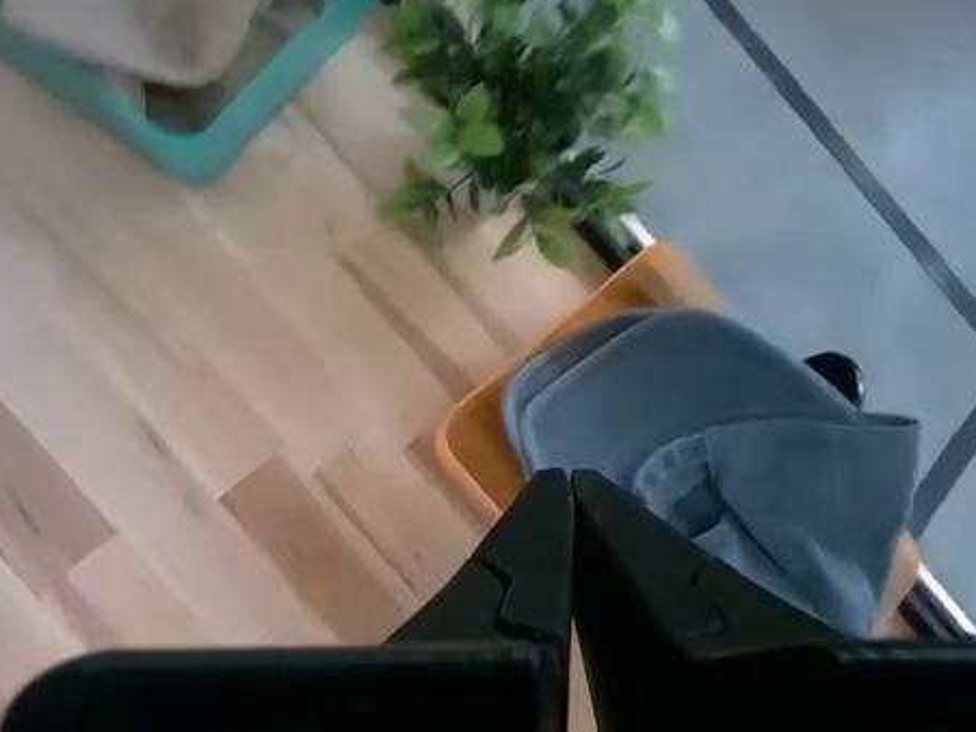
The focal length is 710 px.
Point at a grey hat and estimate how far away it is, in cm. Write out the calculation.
Pixel: (736, 453)
Edges: (541, 354), (902, 533)
Size in the image = sqrt((902 - 541)**2 + (533 - 354)**2) = 403 px
True size ~ 22.7 cm
Depth = focal length * true size / size in the image = 710 * 22.7 / 403 = 40.0 cm
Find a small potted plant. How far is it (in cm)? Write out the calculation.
Pixel: (520, 94)
Edges: (416, 125), (667, 125)
Size in the image = 667 - 416 = 251 px
True size ~ 12.5 cm
Depth = focal length * true size / size in the image = 710 * 12.5 / 251 = 35.4 cm
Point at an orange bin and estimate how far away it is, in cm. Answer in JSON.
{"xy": [496, 445], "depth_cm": 39.1}
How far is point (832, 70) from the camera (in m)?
1.839
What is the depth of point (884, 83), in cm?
188.8
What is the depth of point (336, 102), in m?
0.441
